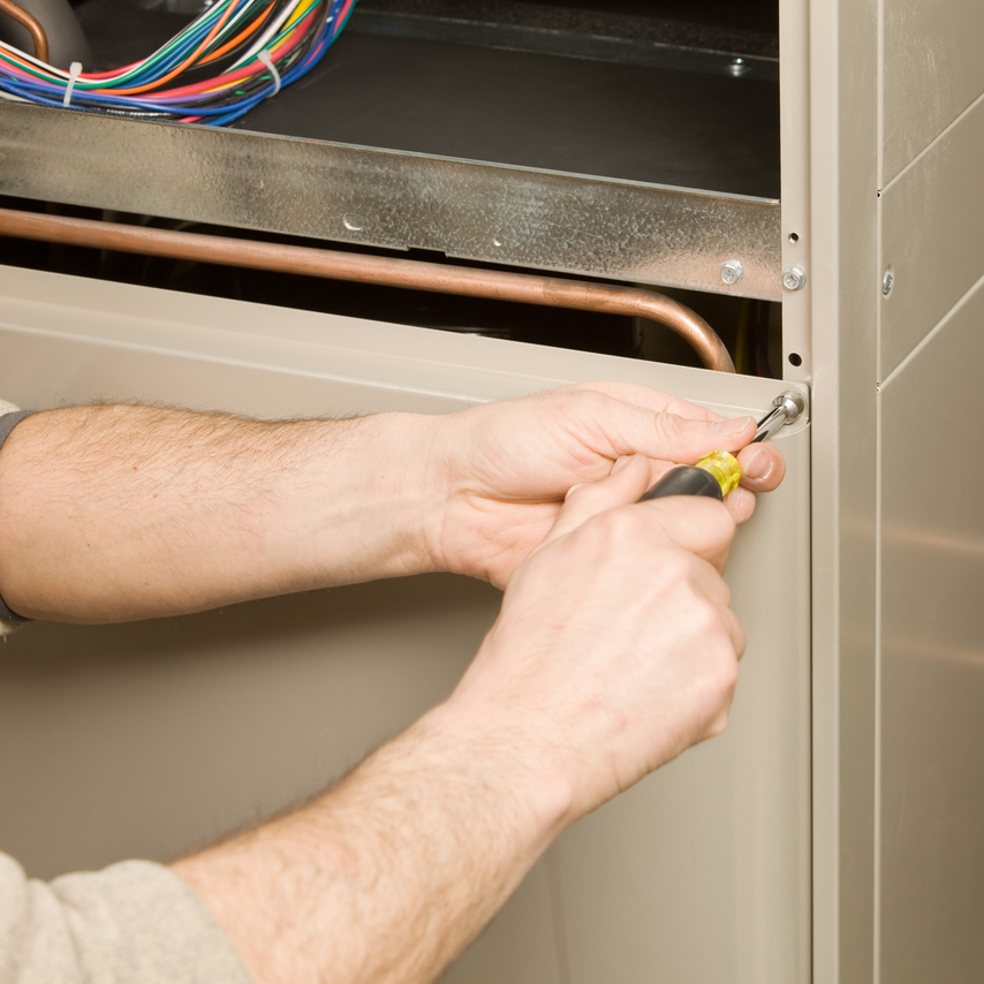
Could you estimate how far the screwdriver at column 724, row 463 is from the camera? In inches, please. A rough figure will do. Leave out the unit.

37

